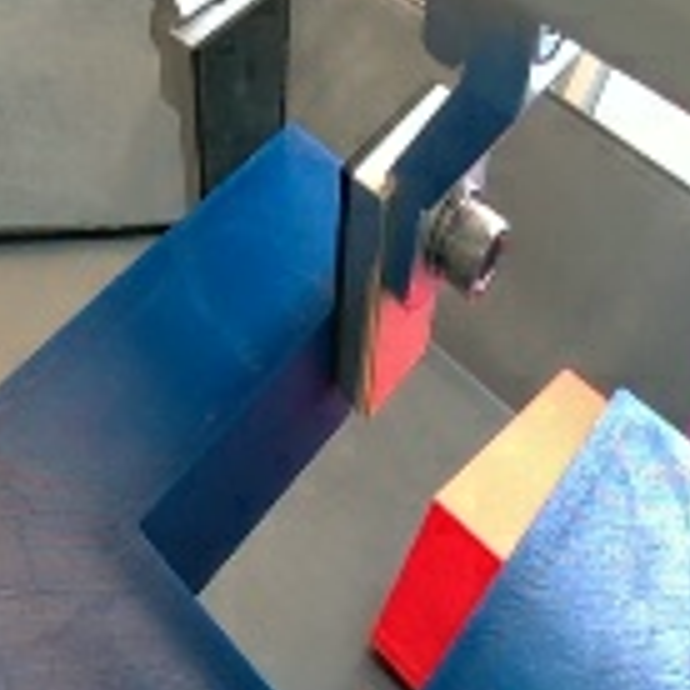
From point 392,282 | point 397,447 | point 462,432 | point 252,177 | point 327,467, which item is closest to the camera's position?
point 392,282

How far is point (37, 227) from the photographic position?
375mm

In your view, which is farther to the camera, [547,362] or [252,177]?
[547,362]

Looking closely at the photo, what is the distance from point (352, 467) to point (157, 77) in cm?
23.2

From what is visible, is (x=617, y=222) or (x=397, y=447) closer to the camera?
(x=397, y=447)

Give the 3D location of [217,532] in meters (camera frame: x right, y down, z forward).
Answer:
(-0.030, 0.034, 0.182)

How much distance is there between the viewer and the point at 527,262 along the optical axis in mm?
547

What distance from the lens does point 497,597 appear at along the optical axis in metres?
0.157

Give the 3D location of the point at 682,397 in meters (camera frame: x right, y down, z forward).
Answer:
(0.210, 0.026, 0.512)

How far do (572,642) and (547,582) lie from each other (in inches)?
0.41

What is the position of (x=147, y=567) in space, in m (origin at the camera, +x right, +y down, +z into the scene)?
(-0.040, 0.034, 0.152)

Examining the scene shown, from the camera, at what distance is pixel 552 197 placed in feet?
1.783

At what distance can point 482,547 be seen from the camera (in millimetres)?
254

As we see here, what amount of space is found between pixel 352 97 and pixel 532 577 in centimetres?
47.6

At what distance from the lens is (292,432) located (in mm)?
193

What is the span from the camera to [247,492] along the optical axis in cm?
18.7

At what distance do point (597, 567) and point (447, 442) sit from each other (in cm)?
29.1

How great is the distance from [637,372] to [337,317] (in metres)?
0.384

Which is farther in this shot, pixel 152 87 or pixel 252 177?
pixel 152 87

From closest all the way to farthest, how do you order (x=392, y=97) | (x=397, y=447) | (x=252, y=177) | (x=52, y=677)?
1. (x=52, y=677)
2. (x=252, y=177)
3. (x=397, y=447)
4. (x=392, y=97)

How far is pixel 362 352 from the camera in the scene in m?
0.187

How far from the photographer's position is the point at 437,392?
503mm

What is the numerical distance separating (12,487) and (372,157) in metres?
0.092
